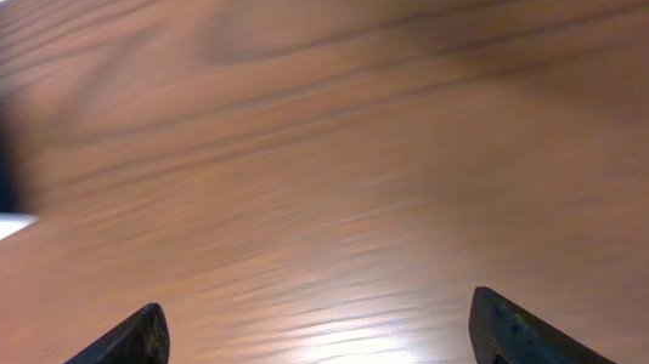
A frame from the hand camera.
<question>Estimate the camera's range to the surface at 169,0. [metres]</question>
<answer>The surface at 169,0 sits about 0.23 metres away.</answer>
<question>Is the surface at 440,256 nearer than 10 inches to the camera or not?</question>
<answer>yes</answer>
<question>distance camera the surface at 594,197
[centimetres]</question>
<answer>The camera is 18 centimetres from the surface at 594,197.</answer>
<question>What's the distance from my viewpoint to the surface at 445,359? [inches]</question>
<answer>The camera is 8 inches from the surface at 445,359.</answer>
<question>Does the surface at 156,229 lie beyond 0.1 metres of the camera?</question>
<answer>yes</answer>
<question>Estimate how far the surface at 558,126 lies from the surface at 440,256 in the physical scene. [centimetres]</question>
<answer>They're about 8 centimetres apart.</answer>
